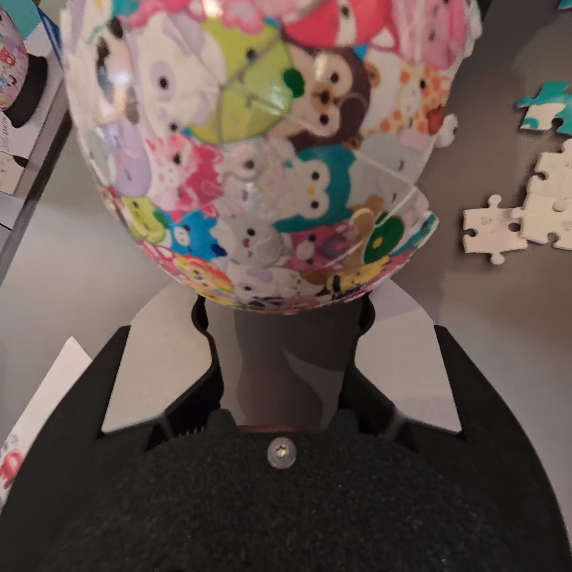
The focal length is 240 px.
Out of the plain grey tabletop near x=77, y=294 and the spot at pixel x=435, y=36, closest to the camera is the spot at pixel x=435, y=36.
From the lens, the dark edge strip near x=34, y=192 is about 10.4 in away.
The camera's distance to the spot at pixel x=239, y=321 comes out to 6.7 in.
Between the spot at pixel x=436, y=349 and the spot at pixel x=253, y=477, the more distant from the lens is the spot at pixel x=436, y=349.
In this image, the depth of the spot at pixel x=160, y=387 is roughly 2.6 in.
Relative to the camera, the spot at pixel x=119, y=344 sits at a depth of 3.1 in.
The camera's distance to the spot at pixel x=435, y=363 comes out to 2.8 in.
